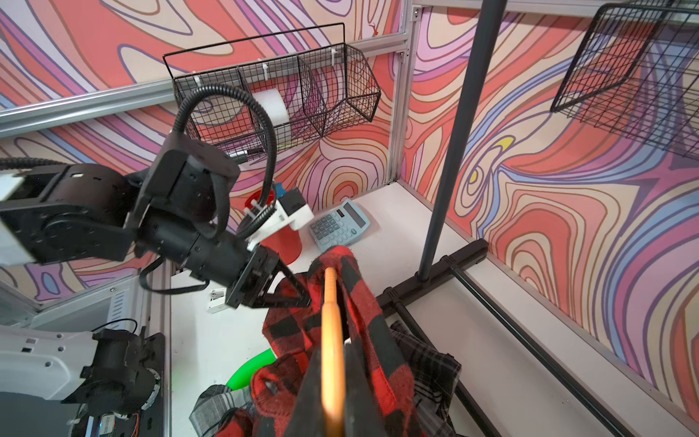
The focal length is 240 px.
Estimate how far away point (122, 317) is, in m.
0.543
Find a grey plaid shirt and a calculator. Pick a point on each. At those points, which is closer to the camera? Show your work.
Grey plaid shirt: pixel (435, 363), depth ~ 8.0 cm
Calculator: pixel (339, 225), depth ~ 66.9 cm
Compare the depths: 8.0 < 66.9
Closer: grey plaid shirt
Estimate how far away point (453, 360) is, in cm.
29.4
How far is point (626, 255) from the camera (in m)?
0.404
